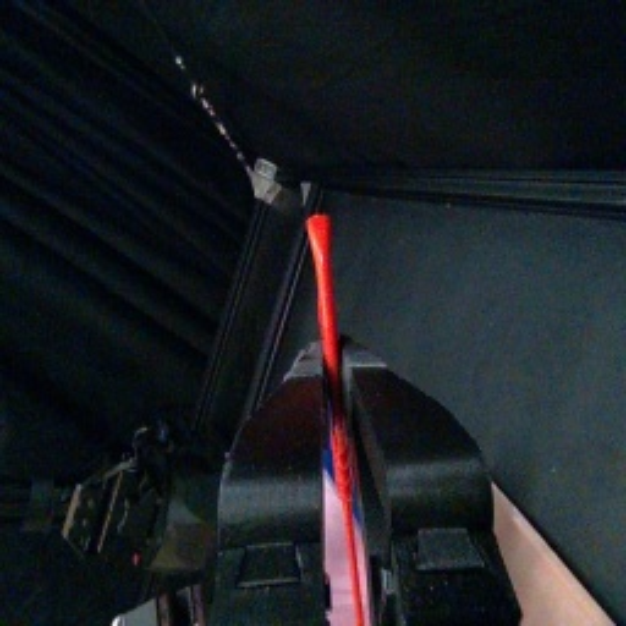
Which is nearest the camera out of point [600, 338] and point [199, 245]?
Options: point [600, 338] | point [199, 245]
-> point [600, 338]
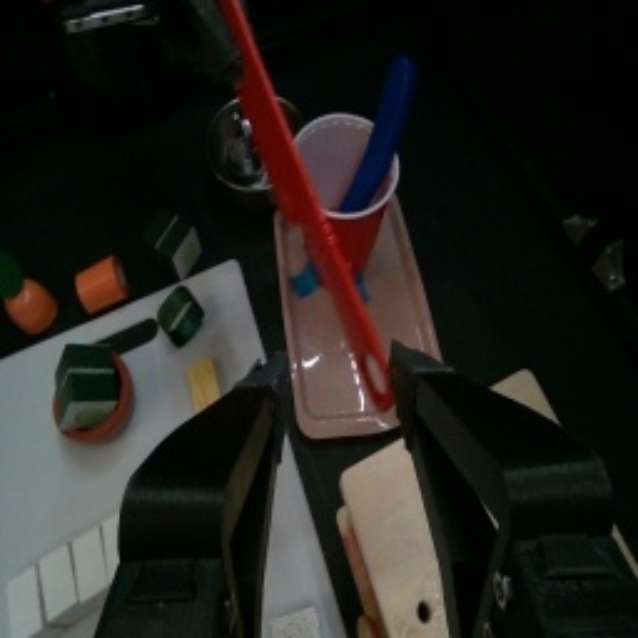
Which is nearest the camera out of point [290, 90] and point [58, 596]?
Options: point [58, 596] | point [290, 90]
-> point [58, 596]
